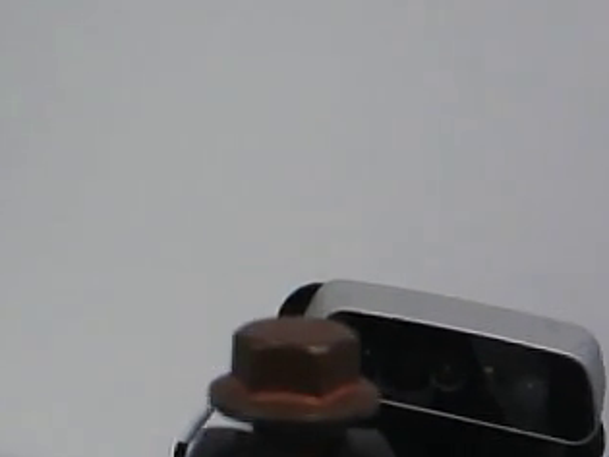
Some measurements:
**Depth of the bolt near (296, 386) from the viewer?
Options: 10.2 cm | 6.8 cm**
10.2 cm

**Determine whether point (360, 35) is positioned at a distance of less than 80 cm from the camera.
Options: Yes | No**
Yes

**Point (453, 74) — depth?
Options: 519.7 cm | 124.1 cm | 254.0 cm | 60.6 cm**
60.6 cm

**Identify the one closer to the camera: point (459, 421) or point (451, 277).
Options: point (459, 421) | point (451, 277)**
point (459, 421)

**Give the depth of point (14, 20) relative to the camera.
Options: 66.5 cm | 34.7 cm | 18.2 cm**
66.5 cm

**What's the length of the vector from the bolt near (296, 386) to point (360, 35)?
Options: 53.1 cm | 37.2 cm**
53.1 cm

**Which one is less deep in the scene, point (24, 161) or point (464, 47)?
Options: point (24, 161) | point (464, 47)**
point (464, 47)

